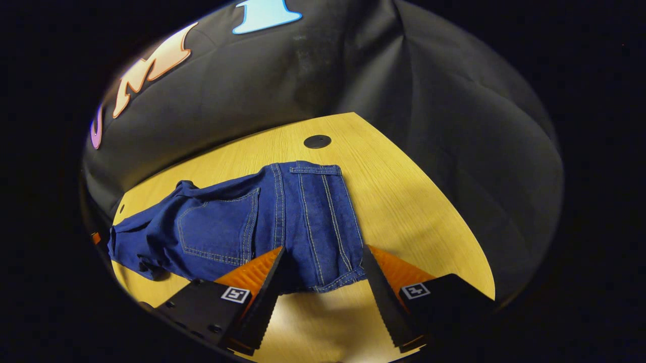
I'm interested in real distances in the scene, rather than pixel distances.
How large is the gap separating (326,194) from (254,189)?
0.305 feet

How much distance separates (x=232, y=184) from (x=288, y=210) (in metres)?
0.085

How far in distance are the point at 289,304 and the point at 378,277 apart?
0.311 feet

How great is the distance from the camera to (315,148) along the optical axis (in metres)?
0.306

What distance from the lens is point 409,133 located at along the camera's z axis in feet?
1.592

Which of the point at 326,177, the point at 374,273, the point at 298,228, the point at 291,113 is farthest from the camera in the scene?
the point at 291,113

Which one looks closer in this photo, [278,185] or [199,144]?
[278,185]

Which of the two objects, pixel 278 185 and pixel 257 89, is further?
pixel 257 89

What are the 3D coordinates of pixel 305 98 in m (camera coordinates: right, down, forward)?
(-0.045, -0.259, 0.366)

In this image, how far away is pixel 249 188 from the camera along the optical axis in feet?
0.641

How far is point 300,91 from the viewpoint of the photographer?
0.344 m

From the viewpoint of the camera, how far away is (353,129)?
13.92 inches

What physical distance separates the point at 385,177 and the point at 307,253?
0.542ft

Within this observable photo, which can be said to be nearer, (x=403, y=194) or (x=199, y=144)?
(x=403, y=194)

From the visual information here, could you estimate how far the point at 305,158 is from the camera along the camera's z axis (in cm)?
28.3

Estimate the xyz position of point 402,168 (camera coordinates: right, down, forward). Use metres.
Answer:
(0.131, -0.033, 0.241)

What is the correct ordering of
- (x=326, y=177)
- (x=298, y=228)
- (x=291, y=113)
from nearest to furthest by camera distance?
(x=298, y=228) → (x=326, y=177) → (x=291, y=113)

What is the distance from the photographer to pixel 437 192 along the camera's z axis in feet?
0.635

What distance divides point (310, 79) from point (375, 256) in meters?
0.430

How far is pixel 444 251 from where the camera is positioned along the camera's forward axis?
5.19 inches

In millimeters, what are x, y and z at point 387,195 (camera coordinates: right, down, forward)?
(86, 15, 202)

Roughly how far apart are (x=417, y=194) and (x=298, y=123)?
0.357 meters

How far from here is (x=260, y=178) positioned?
0.202 meters
